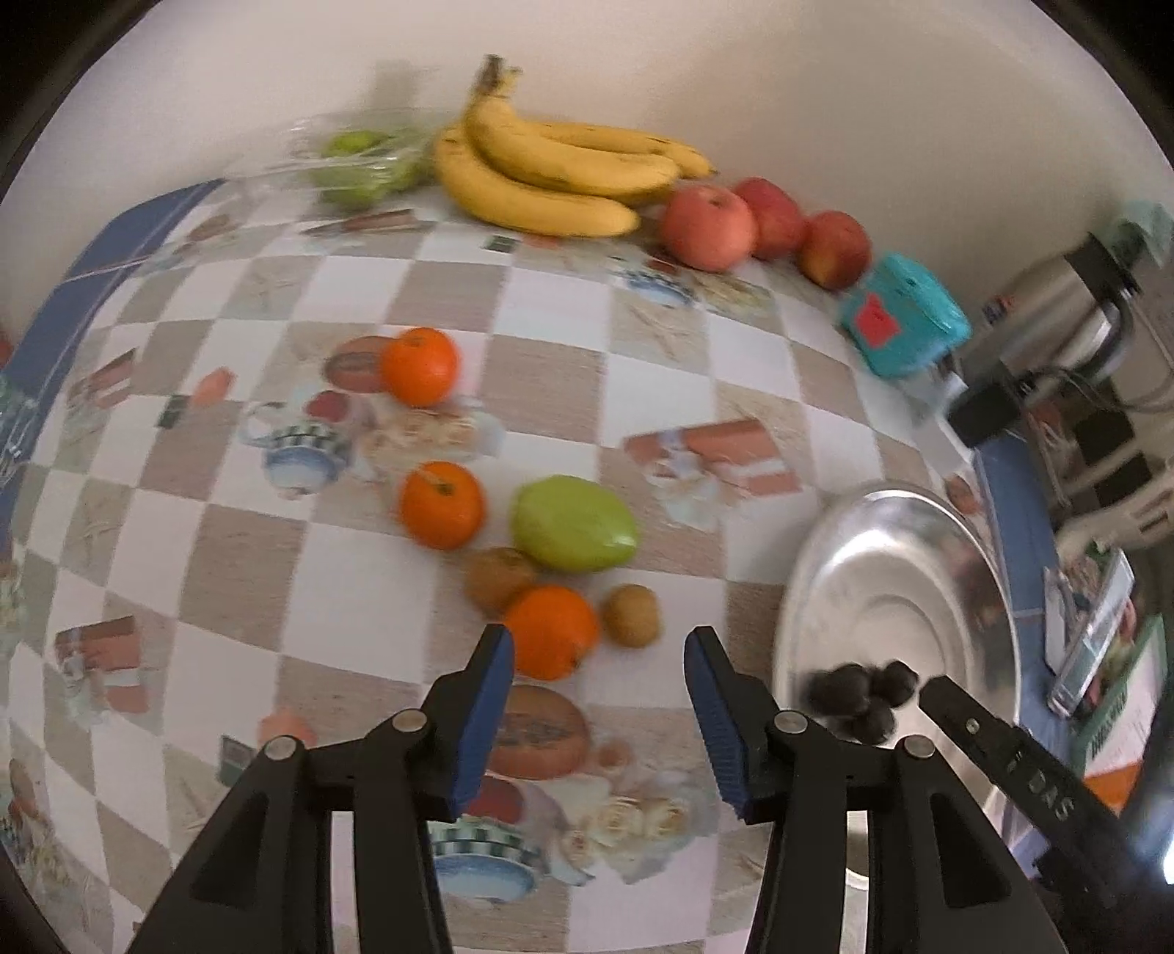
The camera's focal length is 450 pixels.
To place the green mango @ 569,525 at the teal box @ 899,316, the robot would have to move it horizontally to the right in the image.
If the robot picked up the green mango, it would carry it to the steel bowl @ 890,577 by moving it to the right in the frame.
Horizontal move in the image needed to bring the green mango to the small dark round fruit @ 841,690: right.
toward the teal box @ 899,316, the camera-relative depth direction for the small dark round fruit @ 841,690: farther
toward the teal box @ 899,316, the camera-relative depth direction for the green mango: farther
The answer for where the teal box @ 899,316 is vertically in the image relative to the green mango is up.
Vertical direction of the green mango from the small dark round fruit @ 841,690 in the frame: up
